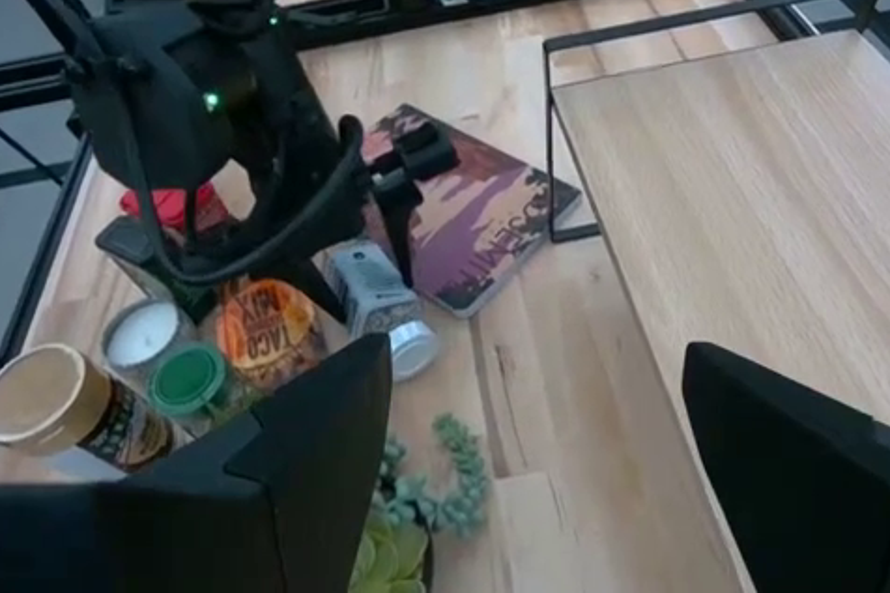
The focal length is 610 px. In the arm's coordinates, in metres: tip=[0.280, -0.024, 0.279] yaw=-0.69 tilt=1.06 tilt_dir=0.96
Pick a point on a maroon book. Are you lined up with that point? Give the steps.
Maroon book: at (479, 225)
Going straight down, the gripper lands at: (567, 559)
Gap right in the image ≈ -0.054 m
Gap up in the image ≈ 0.286 m
Image right, in the arm's axes = (cos(yaw), sin(yaw)) = (cos(-0.69), sin(-0.69)) = (0.771, -0.637)
Image up, in the arm's axes = (-sin(yaw), cos(yaw)) = (0.637, 0.771)
Move = gap right × image right + gap up × image up = -0.054 × (0.771, -0.637) + 0.286 × (0.637, 0.771) = (0.141, 0.255) m
New position = tip + move = (0.280, -0.024) + (0.141, 0.255) = (0.421, 0.231) m
Length of the move = √(0.141² + 0.255²) = 0.291 m
Lined up (within 0.02 m)? 0.291 ≥ 0.02, so no
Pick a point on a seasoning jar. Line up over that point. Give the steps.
Seasoning jar: at (57, 412)
Going straight down, the gripper lands at: (567, 559)
Gap right in the image ≈ -0.265 m
Gap up in the image ≈ 0.084 m
Image right, in the arm's axes = (cos(yaw), sin(yaw)) = (cos(-0.69), sin(-0.69)) = (0.771, -0.637)
Image up, in the arm's axes = (-sin(yaw), cos(yaw)) = (0.637, 0.771)
Move = gap right × image right + gap up × image up = -0.265 × (0.771, -0.637) + 0.084 × (0.637, 0.771) = (-0.151, 0.234) m
New position = tip + move = (0.280, -0.024) + (-0.151, 0.234) = (0.129, 0.210) m
Length of the move = √((-0.151)² + 0.234²) = 0.278 m
Lined up to begin with (within 0.02 m)? 0.278 ≥ 0.02, so no
